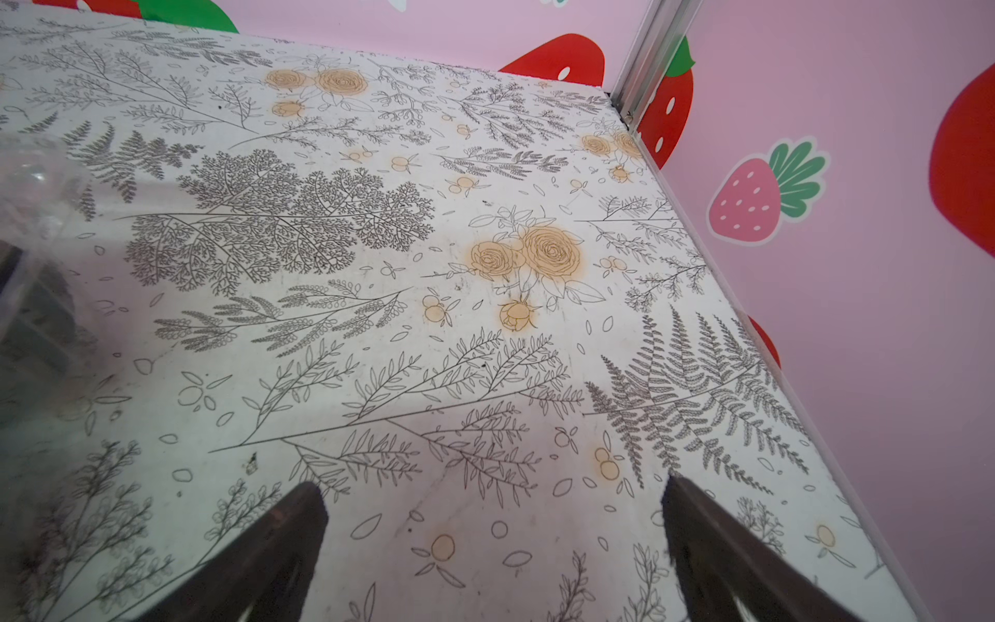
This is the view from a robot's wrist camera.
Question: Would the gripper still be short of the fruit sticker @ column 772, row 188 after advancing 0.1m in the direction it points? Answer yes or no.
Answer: yes

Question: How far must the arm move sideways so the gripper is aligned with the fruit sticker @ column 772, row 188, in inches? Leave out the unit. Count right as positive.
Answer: 9.1

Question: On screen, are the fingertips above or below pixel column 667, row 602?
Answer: above

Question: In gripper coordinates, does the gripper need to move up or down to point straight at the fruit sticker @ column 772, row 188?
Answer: up

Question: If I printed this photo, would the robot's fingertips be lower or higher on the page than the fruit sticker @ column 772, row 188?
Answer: lower

